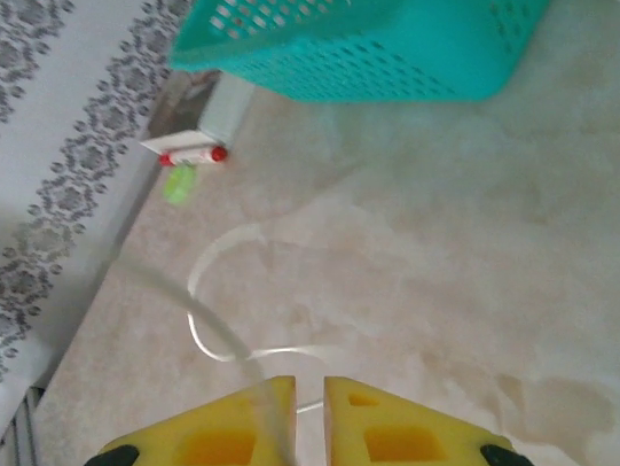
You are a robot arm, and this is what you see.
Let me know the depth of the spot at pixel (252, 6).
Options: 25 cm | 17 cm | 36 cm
36 cm
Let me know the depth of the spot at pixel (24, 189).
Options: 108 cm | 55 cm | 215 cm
55 cm
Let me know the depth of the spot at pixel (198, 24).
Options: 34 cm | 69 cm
34 cm
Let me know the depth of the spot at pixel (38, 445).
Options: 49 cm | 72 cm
49 cm
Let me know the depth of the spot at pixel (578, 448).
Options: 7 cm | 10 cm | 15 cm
15 cm
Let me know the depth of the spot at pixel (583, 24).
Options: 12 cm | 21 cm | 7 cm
21 cm
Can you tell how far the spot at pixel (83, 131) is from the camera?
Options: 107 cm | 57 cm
57 cm
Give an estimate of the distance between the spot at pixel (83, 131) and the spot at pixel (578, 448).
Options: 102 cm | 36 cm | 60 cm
60 cm
